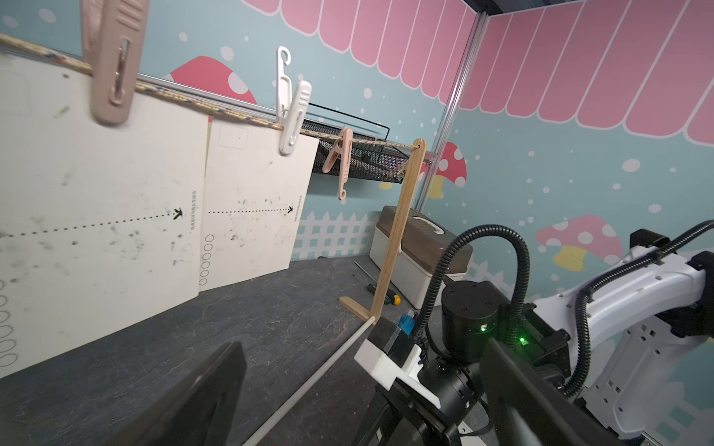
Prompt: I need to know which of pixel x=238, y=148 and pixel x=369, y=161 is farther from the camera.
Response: pixel x=369, y=161

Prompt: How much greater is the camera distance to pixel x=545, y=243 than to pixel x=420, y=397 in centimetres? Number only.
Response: 53.5

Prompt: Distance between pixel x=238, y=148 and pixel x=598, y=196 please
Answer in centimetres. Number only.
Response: 87.8

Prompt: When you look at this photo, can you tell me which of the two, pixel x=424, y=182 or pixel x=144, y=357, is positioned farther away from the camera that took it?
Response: pixel x=424, y=182

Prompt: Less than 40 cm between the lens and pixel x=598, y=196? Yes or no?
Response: No

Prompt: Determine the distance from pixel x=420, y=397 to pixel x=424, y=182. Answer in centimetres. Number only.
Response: 95.5

